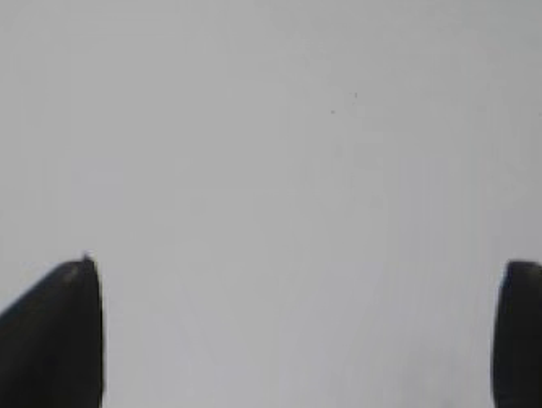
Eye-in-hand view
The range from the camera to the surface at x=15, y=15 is 18.0 in.
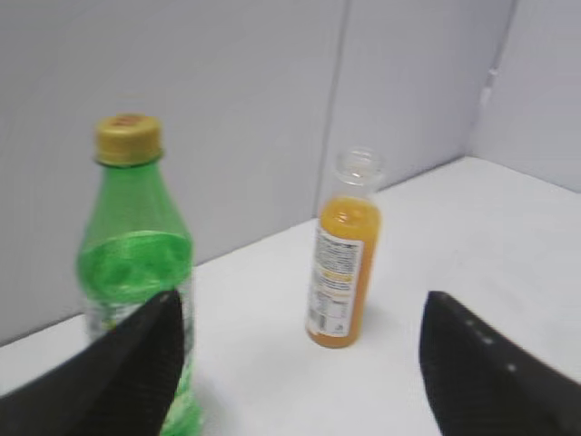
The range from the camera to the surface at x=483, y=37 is 27.8 in.
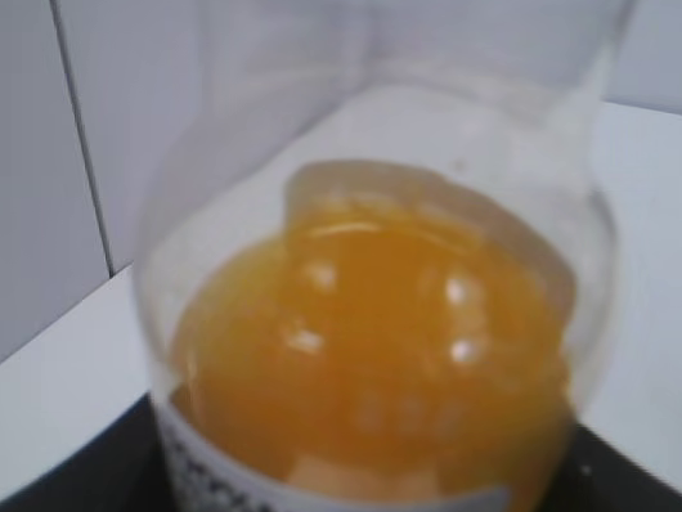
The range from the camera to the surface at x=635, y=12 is 21.7 in.
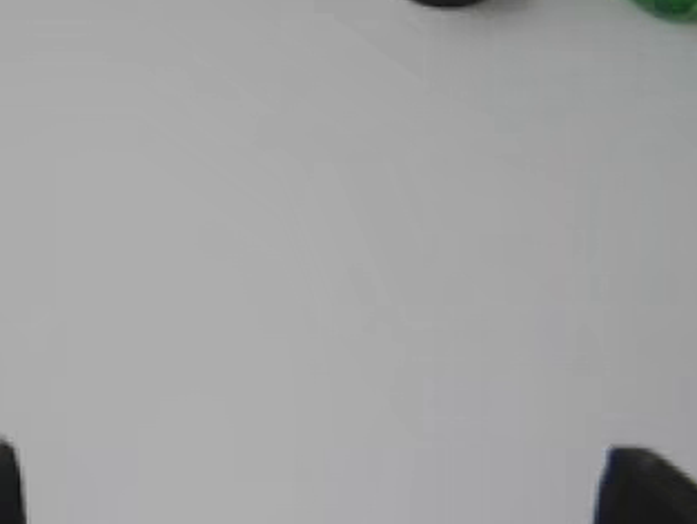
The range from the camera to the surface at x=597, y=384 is 16.1 in.
